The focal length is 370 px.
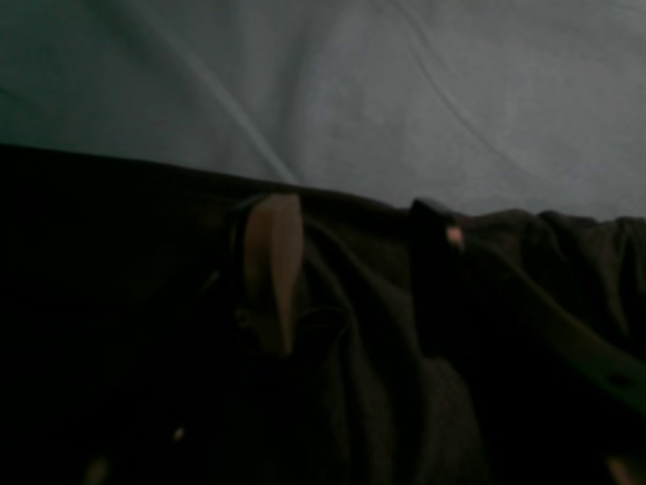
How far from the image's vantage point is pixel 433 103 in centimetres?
24.3

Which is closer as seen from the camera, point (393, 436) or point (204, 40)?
point (393, 436)

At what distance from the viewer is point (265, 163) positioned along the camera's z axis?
23.1 cm

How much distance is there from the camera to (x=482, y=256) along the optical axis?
0.268ft

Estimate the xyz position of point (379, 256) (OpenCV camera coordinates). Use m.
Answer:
(0.033, 0.008, 0.210)

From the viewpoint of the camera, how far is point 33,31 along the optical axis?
0.817ft

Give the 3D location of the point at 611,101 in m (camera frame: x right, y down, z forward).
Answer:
(0.206, -0.101, 0.246)

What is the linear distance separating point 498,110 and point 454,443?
0.209 metres

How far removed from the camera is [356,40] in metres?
0.253

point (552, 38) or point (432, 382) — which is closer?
point (432, 382)

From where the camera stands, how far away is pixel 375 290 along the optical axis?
19.2cm

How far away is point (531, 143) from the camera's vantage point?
0.237 meters

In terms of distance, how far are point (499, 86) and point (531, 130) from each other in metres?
0.038

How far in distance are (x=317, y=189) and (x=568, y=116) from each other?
18.4 centimetres

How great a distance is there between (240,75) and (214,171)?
0.225ft

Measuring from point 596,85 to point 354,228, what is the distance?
21.0cm

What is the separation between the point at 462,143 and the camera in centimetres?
23.6

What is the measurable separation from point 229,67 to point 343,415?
220 millimetres

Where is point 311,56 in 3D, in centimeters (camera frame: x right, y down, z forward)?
(-0.7, -12.5, 25.0)

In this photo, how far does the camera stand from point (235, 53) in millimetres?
249
